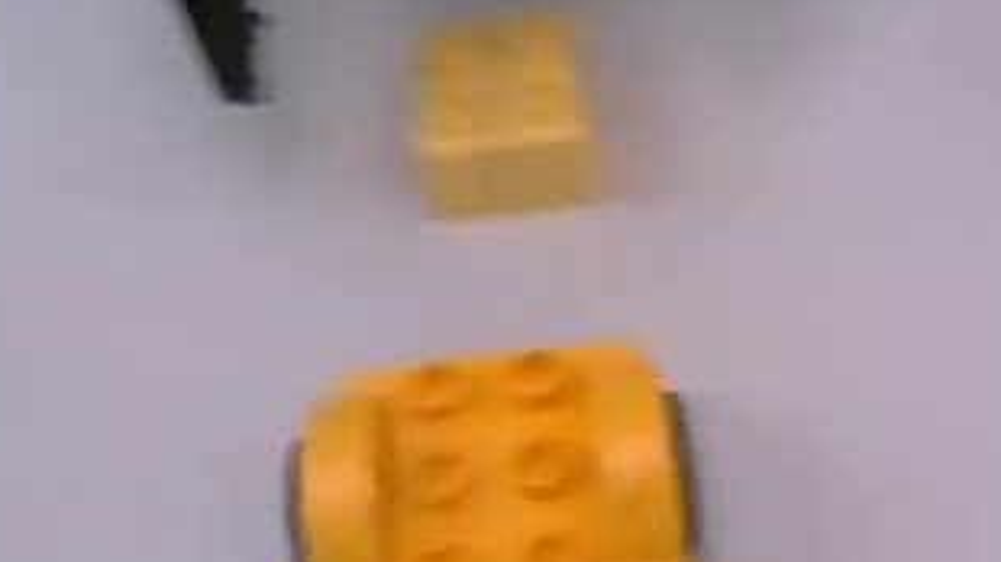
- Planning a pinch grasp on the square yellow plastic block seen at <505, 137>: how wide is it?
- 3.1 cm
